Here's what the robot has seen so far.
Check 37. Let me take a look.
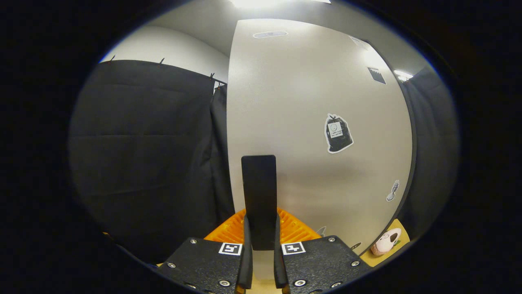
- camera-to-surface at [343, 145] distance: 15.3 centimeters
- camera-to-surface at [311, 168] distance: 16.3 centimeters
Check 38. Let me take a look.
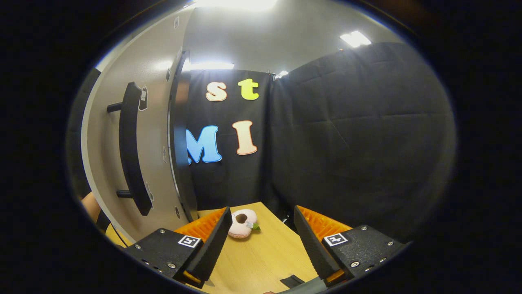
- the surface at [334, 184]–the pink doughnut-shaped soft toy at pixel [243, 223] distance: 54.2 centimeters
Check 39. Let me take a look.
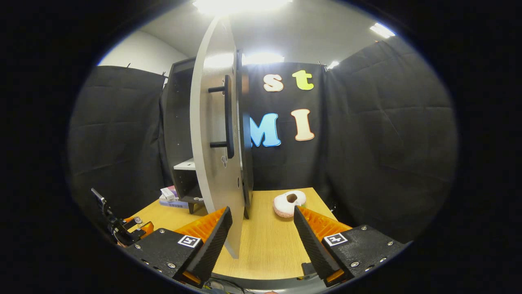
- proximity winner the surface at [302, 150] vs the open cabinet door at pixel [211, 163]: the open cabinet door at pixel [211, 163]
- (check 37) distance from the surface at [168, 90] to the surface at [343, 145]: 56.4 centimeters
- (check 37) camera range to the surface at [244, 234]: 9.0 centimeters
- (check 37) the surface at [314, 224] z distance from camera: 16.3 centimeters
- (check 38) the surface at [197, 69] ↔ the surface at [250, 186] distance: 126.2 centimeters
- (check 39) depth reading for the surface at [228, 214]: 13.8 centimeters
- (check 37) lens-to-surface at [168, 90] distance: 35.2 centimeters
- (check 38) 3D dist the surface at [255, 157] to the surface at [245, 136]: 20.6 centimeters
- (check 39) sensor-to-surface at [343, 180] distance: 79.9 centimeters
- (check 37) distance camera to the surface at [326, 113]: 15.6 centimeters
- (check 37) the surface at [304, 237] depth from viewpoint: 8.0 centimeters
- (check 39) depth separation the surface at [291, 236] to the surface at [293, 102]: 56.7 centimeters
